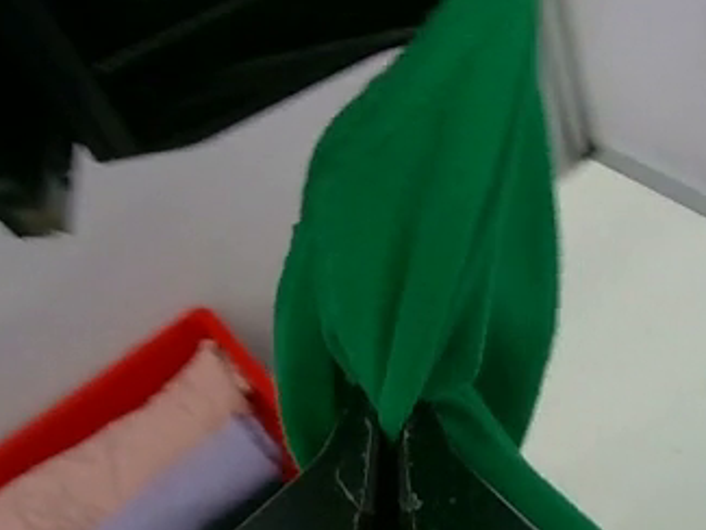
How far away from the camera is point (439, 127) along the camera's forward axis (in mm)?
149

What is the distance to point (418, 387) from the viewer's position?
0.13 metres

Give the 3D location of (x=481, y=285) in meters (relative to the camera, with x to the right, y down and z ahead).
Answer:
(0.022, 0.004, 0.145)

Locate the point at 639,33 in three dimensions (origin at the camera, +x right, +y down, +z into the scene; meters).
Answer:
(0.261, -0.210, 0.764)

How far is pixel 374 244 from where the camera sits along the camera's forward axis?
0.14 metres

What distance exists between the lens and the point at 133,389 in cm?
81.0

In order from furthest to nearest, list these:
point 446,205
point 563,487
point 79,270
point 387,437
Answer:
point 79,270 > point 563,487 > point 446,205 > point 387,437

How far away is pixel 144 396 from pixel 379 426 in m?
0.72

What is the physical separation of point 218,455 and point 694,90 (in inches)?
20.35

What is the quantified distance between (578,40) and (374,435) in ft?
2.64

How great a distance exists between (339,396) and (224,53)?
0.222 ft

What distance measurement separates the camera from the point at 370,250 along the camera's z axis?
142 mm

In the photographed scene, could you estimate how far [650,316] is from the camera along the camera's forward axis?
0.72 m

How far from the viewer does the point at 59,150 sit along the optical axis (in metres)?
0.15

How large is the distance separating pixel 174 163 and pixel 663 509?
1.606ft

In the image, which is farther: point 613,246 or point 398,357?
point 613,246

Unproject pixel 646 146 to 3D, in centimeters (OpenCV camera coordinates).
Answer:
(29.9, -12.0, 85.2)

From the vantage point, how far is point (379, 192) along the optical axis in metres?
0.14

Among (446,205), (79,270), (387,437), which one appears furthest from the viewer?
(79,270)

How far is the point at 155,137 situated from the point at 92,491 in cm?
64.8

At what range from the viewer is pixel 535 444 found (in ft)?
2.19

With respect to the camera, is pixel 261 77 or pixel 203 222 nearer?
pixel 261 77

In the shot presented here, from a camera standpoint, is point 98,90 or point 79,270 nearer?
point 98,90
